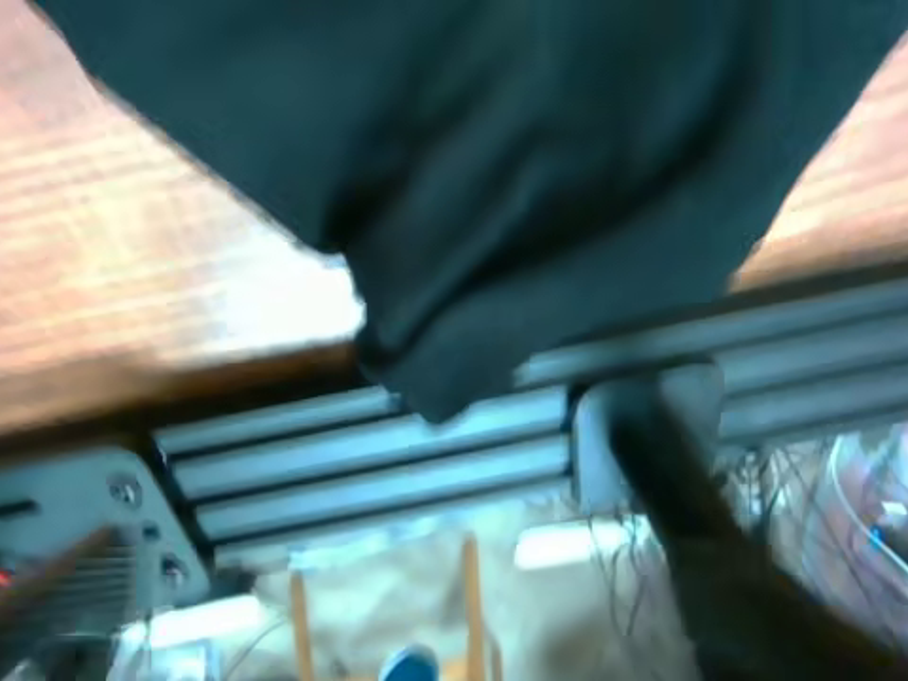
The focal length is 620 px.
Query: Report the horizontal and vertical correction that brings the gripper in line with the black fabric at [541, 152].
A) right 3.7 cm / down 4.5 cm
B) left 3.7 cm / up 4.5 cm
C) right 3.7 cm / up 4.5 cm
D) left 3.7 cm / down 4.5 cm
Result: C
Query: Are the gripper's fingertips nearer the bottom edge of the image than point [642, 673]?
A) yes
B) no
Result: B
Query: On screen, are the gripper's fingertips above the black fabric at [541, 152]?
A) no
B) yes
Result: A
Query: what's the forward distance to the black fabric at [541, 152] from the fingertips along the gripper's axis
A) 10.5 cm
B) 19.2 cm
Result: A
